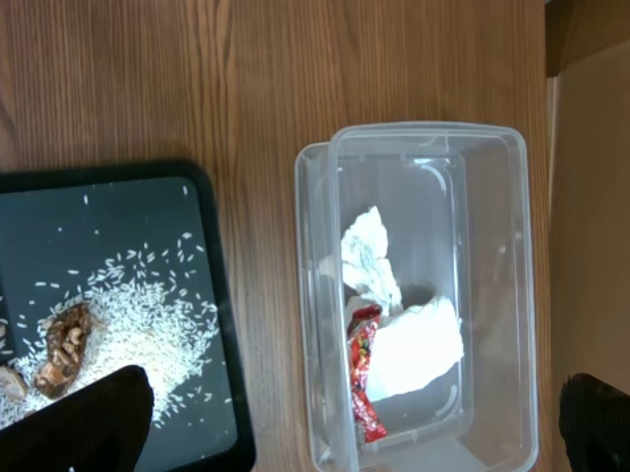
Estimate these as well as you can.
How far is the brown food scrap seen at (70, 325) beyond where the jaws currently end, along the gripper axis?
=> 187 millimeters
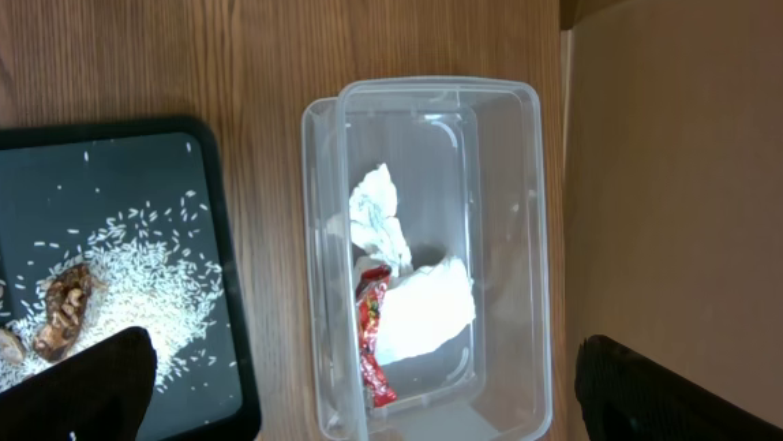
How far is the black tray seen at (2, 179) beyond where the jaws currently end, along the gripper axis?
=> 217 millimeters
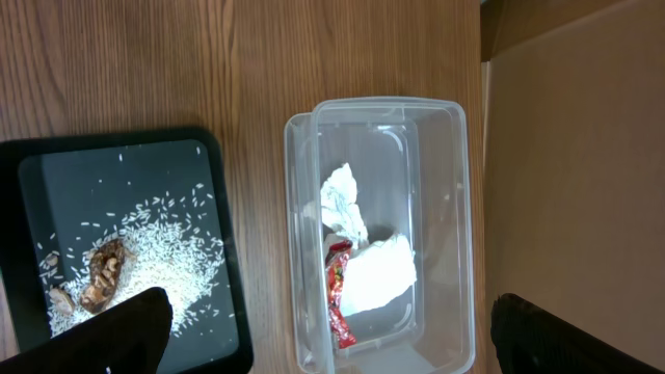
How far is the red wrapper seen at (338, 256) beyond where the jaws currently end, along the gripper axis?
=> 232 millimeters
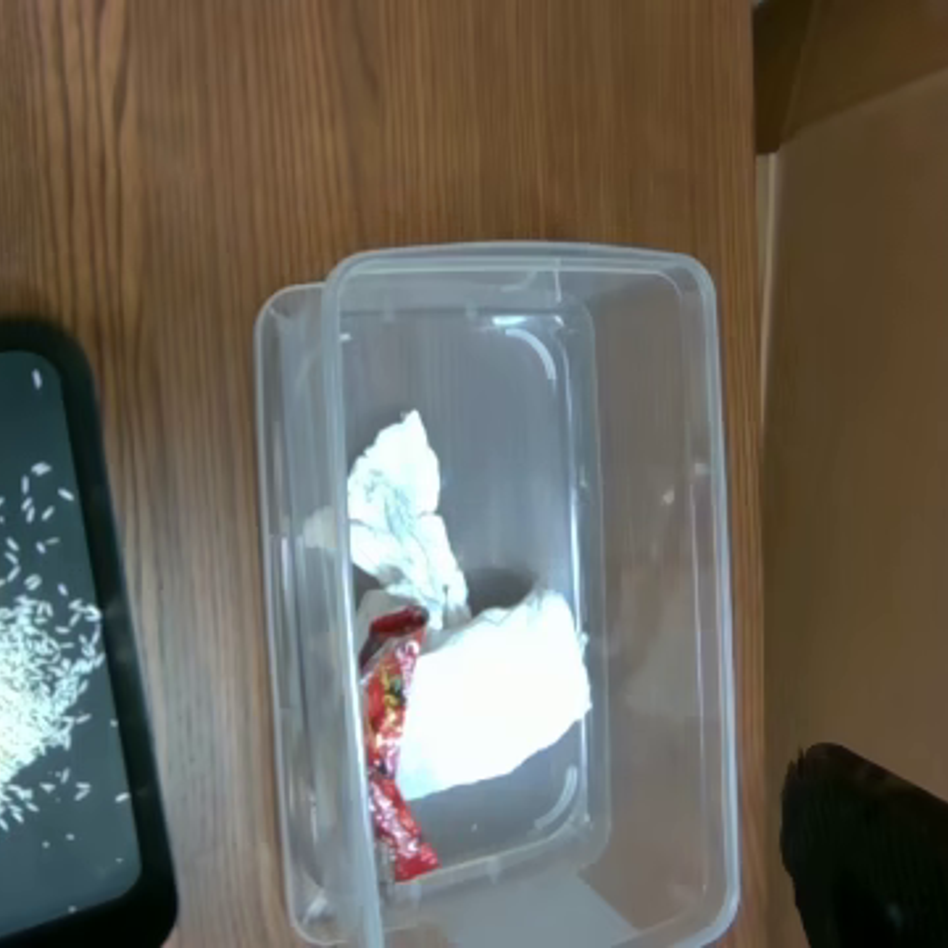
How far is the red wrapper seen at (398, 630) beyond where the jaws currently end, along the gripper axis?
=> 240 millimeters
